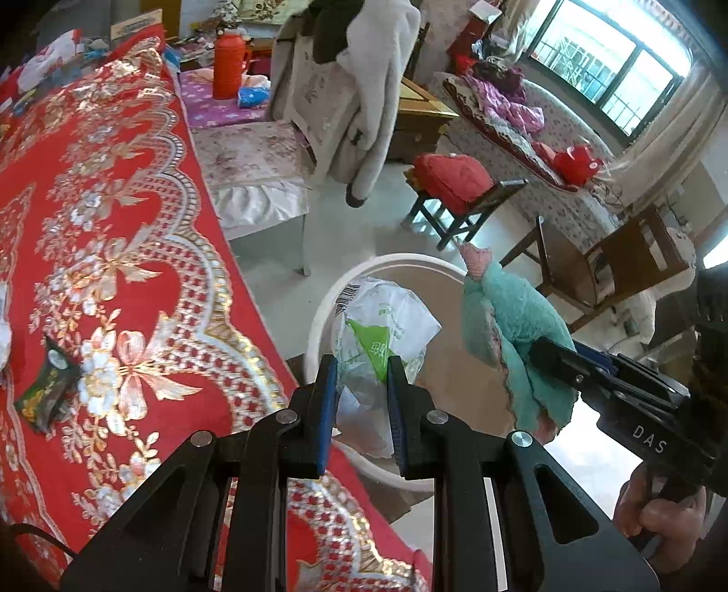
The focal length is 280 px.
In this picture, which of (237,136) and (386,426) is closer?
(386,426)

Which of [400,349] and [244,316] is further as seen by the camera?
[244,316]

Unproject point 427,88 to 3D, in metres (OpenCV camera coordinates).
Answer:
(0.619, -1.930, 2.008)

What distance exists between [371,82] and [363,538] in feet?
2.06

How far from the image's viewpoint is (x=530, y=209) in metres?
1.73

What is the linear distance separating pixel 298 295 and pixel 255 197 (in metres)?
0.47

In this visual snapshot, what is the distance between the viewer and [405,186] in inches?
60.69

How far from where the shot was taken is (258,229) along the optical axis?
2.265 ft

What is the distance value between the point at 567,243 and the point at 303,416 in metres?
1.47

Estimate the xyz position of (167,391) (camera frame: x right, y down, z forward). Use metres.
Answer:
(-0.133, 0.065, 0.153)

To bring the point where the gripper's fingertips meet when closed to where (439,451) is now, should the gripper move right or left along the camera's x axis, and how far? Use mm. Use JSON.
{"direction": "right", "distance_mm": 22}

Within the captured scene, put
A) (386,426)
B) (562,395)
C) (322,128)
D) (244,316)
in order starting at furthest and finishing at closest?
(322,128) > (244,316) > (562,395) > (386,426)

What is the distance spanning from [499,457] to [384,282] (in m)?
0.09

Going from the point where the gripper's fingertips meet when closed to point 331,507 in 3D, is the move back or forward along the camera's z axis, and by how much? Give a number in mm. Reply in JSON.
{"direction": "forward", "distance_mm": 19}

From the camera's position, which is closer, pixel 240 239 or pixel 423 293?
pixel 423 293

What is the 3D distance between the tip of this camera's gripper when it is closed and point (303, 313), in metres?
0.90

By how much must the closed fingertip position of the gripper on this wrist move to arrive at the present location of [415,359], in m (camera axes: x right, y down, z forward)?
(0.027, -0.006, -0.001)

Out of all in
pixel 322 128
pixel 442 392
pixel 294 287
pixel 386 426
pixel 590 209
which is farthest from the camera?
pixel 590 209

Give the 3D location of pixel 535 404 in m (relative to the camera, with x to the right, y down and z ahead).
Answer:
(0.111, 0.067, 0.143)

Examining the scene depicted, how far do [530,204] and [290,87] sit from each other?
1791 millimetres

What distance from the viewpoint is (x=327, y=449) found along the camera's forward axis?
0.07 m

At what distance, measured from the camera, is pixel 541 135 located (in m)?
1.80

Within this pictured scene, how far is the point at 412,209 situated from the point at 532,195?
1.04 meters

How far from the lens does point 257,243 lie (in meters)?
1.09

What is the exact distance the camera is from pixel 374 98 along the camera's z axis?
1.455 feet

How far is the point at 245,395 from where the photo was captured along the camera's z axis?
0.17m

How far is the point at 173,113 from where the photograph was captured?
0.29 metres
